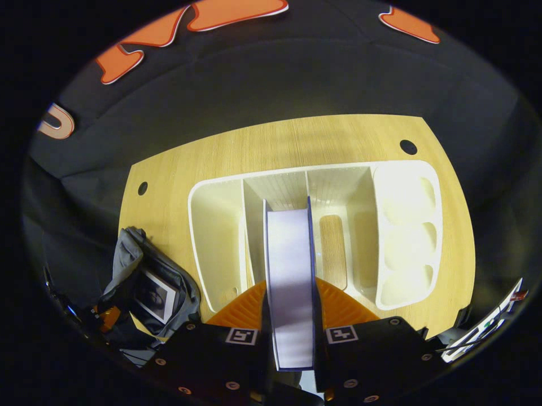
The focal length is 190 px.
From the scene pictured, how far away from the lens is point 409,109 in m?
0.34

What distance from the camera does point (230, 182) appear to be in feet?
0.78

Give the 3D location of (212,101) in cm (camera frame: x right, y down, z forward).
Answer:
(-14.4, -27.0, 34.9)

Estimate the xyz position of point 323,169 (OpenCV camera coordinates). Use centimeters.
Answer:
(6.2, -4.6, 20.9)

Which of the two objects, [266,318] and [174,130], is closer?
[266,318]

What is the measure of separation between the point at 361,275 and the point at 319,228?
13.8cm

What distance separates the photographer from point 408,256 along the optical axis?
6.85 inches

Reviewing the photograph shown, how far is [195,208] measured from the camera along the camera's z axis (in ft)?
0.82

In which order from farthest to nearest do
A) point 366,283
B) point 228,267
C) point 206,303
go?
point 206,303, point 228,267, point 366,283

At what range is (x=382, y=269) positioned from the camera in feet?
0.59

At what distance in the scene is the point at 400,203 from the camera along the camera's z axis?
188 mm

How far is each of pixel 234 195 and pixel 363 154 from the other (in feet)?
1.08

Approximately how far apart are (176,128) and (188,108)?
4.36 inches

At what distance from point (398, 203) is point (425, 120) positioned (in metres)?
0.49

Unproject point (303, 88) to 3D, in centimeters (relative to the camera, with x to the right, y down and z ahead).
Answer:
(6.6, -29.2, 32.6)

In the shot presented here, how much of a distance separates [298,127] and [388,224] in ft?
1.26

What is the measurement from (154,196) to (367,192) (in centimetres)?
59.8

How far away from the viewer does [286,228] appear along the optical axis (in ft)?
0.44

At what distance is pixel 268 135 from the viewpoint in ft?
1.54

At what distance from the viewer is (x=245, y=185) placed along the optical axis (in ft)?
0.77

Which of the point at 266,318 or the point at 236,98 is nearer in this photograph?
the point at 266,318

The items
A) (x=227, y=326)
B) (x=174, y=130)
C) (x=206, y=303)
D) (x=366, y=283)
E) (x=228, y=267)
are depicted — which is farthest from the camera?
(x=174, y=130)

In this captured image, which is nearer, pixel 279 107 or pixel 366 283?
pixel 366 283
